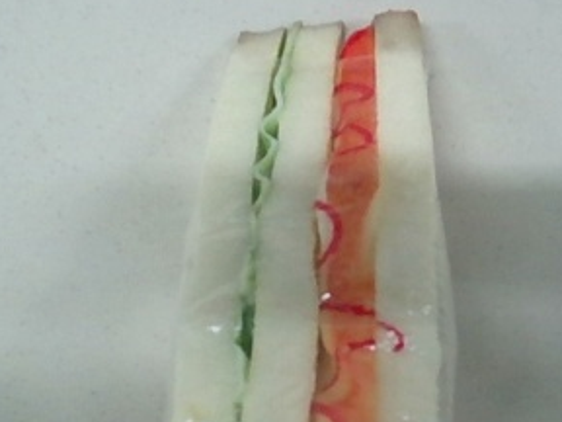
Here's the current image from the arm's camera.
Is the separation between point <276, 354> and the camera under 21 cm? Yes.
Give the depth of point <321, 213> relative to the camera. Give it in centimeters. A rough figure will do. 15 cm.
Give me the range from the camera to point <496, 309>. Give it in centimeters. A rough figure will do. 20 cm.
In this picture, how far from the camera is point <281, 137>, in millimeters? 159 mm.
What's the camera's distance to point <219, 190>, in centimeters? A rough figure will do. 15 cm.
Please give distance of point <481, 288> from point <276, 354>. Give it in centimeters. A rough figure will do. 9 cm.
